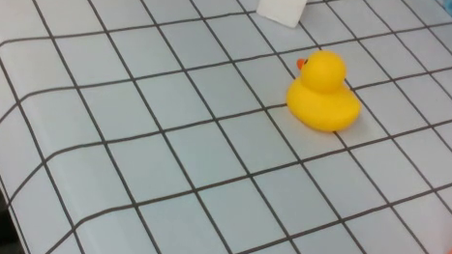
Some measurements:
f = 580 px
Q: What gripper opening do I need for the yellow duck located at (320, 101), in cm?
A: roughly 3.9 centimeters
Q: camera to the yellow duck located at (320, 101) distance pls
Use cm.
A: The depth is 39.3 centimeters.
